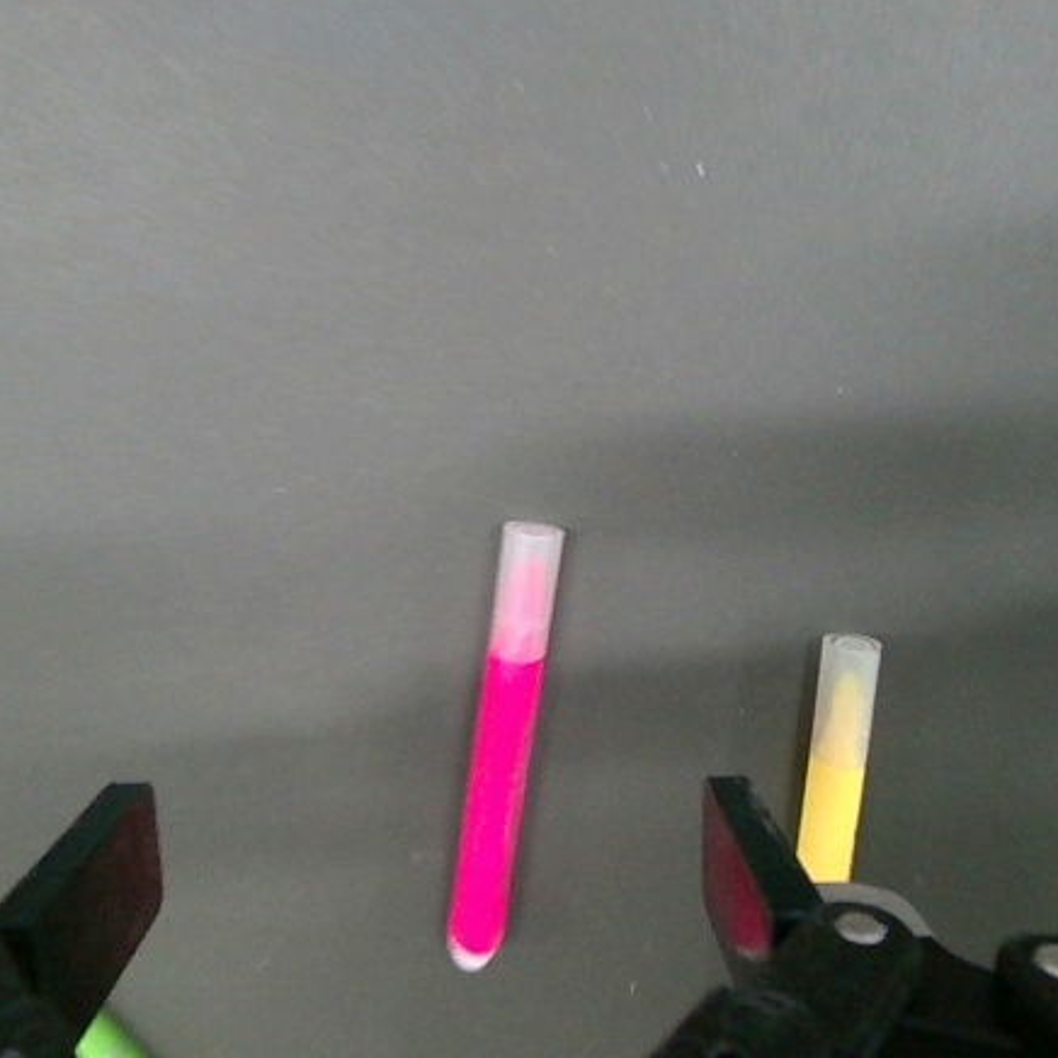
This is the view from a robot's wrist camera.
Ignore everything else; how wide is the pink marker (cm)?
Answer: 1.8
